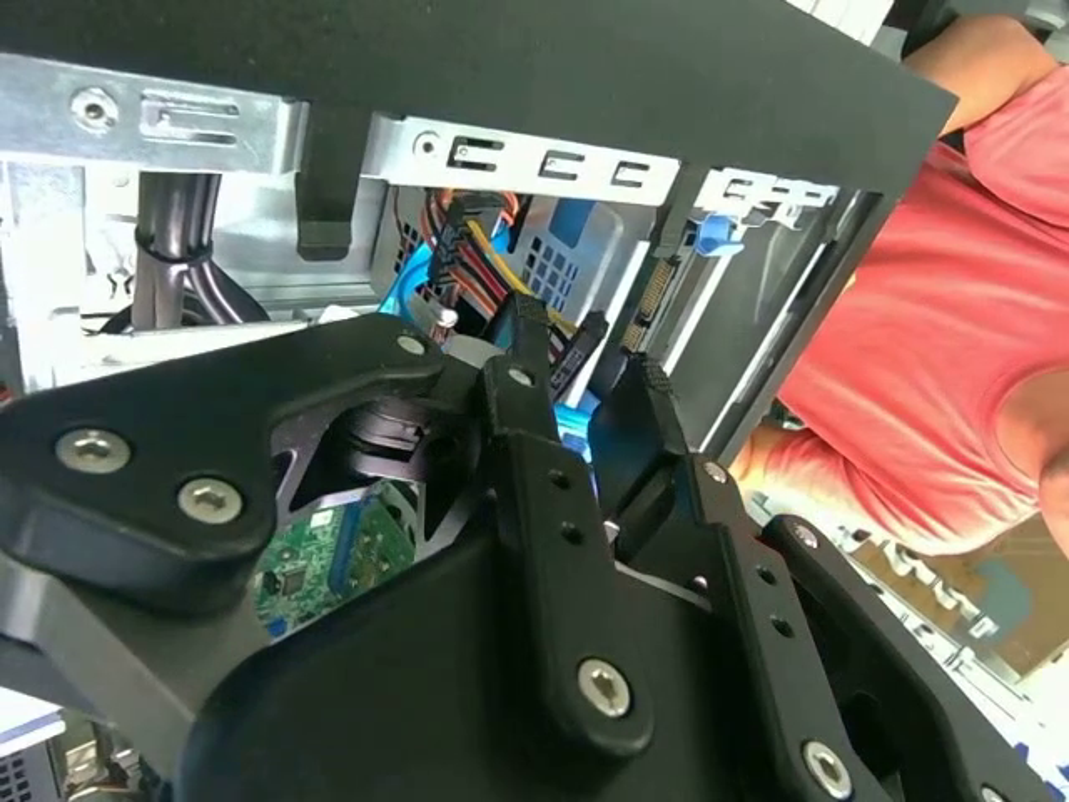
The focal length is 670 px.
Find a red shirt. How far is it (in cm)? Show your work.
Location: (952, 313)
Edges: (889, 533), (985, 118)
Size in the image = √((985 - 889)² + (533 - 118)²) = 426 px
True size ≈ 47.1 cm
Distance = focal length × true size / size in the image = 670 × 47.1 / 426 = 74.1 cm
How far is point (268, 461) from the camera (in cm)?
7.4
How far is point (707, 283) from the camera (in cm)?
23.4
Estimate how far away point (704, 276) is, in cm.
23.4
